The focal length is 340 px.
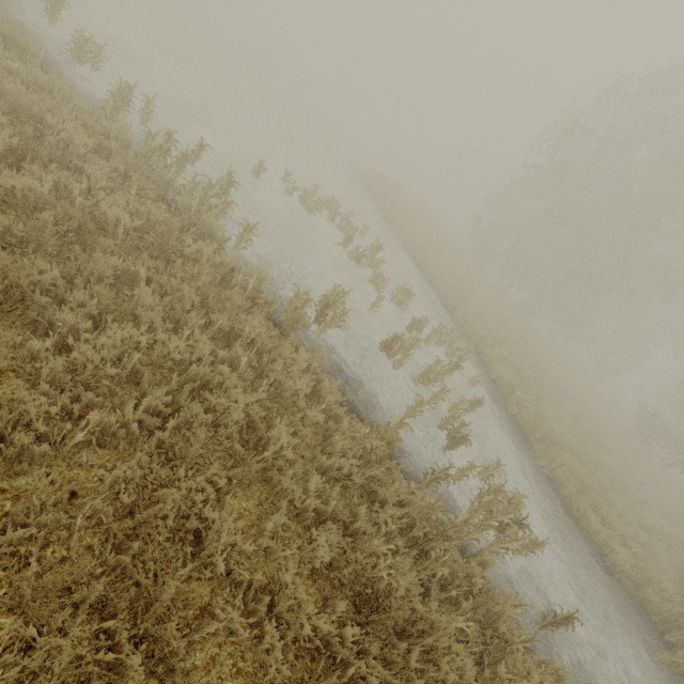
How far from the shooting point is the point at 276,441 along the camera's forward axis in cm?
432

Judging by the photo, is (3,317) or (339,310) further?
(339,310)

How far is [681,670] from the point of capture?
755 cm

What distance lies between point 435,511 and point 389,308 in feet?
24.7

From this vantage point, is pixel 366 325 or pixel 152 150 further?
pixel 366 325

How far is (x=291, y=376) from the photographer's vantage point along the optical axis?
5.32 meters

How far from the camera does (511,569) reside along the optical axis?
656cm

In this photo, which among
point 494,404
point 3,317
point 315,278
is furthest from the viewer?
point 494,404

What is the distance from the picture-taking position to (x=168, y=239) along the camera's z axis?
5316 millimetres

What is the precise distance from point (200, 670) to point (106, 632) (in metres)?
0.81

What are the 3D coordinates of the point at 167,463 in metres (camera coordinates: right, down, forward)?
(-1.79, 1.24, 3.50)

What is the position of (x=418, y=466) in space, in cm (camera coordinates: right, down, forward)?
(148, 241, 662)

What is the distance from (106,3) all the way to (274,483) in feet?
61.3

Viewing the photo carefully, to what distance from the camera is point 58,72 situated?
710cm

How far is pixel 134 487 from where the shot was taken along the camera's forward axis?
129 inches

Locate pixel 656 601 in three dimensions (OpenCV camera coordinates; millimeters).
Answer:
(8218, 6767, 8930)

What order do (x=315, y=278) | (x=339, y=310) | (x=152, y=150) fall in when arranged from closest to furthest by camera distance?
1. (x=152, y=150)
2. (x=339, y=310)
3. (x=315, y=278)

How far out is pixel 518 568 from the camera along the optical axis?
6781mm

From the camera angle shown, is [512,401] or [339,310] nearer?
[339,310]

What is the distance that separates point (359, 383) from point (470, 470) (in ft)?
9.18

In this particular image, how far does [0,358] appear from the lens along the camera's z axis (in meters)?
3.02
